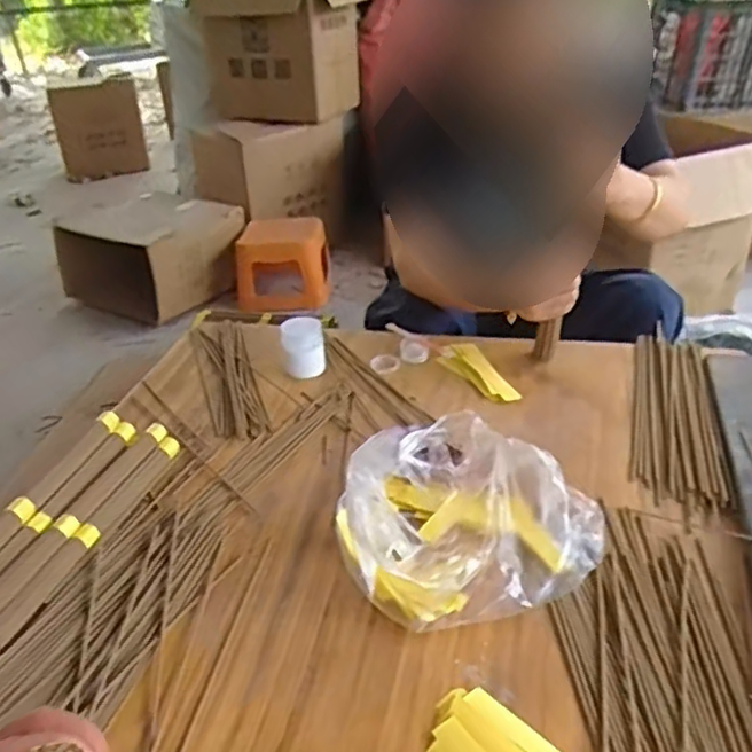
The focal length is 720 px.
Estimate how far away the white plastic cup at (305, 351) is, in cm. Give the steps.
Edges: (302, 316), (302, 380)
True span ~ 8.4 cm
Span in pixels = 380 - 316 = 64 px
Distance from the camera = focal length * true span / span in pixels = 720 * 8.4 / 64 = 94.5 cm
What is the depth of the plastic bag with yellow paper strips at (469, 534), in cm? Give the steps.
Edges: (335, 523), (606, 525)
True span ~ 24.2 cm
Span in pixels = sqrt((606 - 335)**2 + (525 - 523)**2) = 271 px
Distance from the camera = focal length * true span / span in pixels = 720 * 24.2 / 271 = 64.3 cm
